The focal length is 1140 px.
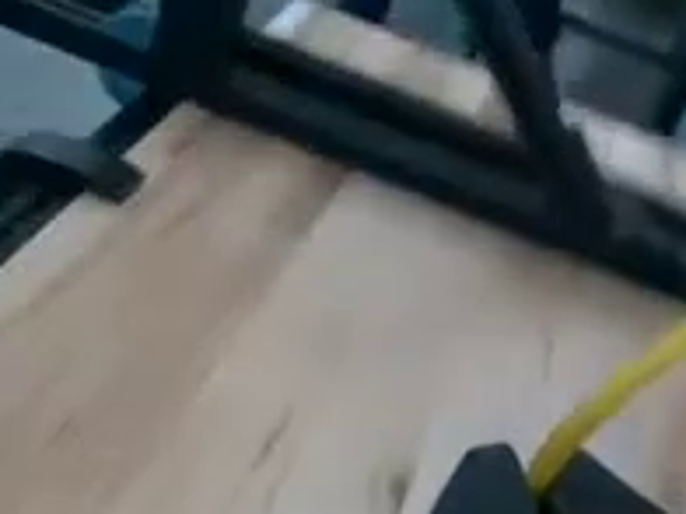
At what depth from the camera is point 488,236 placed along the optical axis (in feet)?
1.865

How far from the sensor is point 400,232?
0.551m

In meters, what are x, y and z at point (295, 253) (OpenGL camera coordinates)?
(-0.020, 0.001, -0.515)

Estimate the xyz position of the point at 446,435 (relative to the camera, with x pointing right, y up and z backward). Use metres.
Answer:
(0.042, -0.071, -0.444)

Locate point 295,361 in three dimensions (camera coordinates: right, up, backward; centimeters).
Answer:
(-1.8, -4.2, -45.5)

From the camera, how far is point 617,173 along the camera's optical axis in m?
0.621

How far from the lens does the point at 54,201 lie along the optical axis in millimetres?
497

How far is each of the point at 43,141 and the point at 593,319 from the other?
10.43 inches

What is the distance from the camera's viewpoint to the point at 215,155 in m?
0.560

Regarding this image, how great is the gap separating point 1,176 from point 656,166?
356 millimetres

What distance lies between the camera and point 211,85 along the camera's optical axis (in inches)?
23.67

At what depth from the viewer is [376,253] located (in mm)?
532

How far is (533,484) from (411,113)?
0.527 m

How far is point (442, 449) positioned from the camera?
43.8 centimetres

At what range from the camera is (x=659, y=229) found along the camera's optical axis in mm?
585

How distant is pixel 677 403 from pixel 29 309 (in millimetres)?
281
